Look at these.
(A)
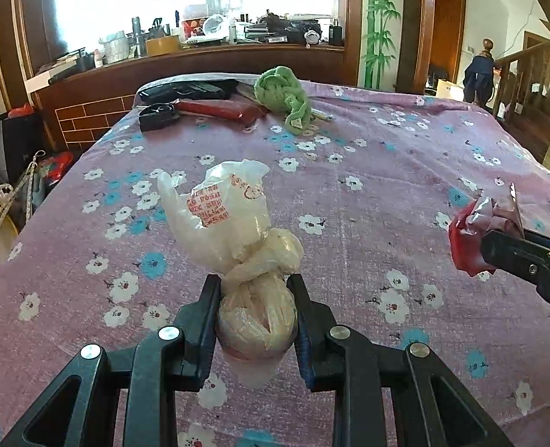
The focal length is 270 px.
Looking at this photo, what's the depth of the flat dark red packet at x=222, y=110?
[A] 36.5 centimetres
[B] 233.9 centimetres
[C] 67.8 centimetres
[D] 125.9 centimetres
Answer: A
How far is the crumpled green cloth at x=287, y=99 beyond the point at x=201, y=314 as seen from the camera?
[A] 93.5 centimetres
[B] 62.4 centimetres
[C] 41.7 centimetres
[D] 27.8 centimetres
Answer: D
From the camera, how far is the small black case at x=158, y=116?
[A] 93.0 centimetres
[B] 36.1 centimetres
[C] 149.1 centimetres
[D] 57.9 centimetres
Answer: B
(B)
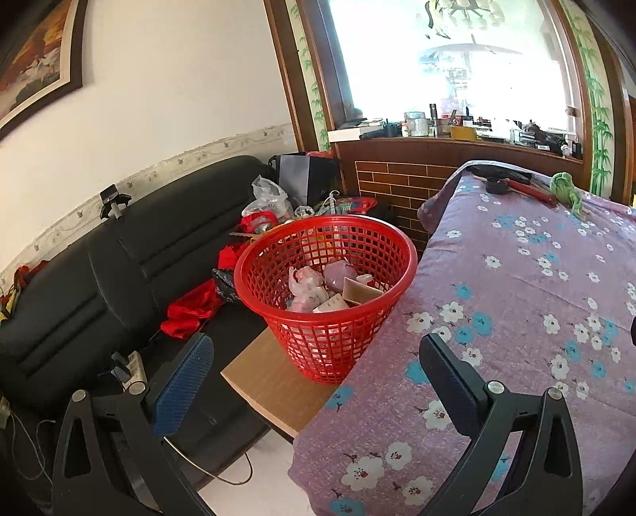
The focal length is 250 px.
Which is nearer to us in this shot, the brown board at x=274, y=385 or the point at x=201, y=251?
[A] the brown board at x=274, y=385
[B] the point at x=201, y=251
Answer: A
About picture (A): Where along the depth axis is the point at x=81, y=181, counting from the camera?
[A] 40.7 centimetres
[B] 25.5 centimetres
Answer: B
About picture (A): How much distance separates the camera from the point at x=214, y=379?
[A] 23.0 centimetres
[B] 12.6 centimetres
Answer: B
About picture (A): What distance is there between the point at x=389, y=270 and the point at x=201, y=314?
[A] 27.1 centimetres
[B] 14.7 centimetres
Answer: B
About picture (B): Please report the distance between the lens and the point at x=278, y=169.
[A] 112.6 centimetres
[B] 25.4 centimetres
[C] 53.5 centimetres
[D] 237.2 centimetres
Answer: A
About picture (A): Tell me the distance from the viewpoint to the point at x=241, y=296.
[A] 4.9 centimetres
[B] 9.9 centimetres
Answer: B
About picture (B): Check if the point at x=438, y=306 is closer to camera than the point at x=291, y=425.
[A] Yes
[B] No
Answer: A
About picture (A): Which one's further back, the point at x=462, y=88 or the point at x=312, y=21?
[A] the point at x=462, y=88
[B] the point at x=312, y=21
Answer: A
